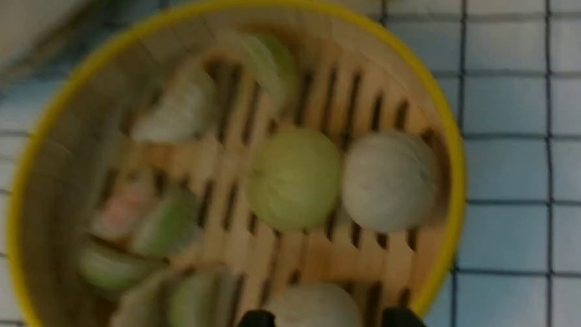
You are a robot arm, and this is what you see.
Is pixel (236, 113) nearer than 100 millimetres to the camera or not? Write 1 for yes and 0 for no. 0
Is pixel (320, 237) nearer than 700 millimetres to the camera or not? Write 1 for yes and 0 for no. 1
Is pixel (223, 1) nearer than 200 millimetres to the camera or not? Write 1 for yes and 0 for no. 0
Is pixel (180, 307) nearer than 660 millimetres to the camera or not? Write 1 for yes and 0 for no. 1
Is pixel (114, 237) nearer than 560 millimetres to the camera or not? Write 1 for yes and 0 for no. 1
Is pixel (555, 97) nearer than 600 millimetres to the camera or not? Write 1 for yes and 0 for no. 1
